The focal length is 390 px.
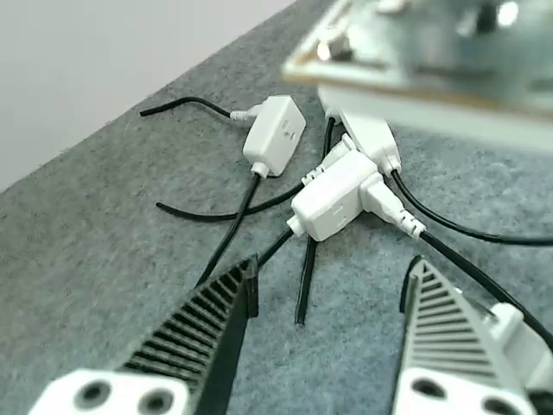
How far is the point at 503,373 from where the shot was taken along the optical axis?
0.251 ft

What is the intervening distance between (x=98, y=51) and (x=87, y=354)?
0.255 m

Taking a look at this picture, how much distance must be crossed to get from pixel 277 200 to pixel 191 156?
106 mm

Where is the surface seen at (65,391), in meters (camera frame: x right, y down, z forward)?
(-0.039, 0.033, 0.071)

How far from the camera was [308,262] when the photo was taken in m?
0.220

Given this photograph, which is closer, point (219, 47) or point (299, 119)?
point (299, 119)

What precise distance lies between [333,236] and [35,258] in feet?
0.842

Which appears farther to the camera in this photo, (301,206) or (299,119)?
(299,119)

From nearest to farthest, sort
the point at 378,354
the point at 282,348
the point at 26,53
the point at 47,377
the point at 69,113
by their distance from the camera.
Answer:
the point at 378,354
the point at 282,348
the point at 47,377
the point at 26,53
the point at 69,113

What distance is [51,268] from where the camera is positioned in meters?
0.313

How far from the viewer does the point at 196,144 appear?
319 millimetres

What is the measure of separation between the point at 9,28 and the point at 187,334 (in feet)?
1.134

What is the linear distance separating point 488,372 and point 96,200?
1.073 ft

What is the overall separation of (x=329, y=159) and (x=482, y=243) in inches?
3.61

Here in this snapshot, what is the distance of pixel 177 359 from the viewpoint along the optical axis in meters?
0.085

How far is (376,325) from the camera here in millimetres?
190

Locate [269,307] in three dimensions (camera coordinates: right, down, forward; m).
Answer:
(-0.004, 0.056, 0.219)

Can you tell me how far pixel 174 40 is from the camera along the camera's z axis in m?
0.362

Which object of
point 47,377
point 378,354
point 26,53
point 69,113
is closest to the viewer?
point 378,354

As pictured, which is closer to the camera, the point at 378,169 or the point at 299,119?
the point at 378,169

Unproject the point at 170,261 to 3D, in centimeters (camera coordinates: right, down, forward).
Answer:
(-7.2, 3.6, 26.5)

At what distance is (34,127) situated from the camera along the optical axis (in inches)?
14.86

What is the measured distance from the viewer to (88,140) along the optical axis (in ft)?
1.291
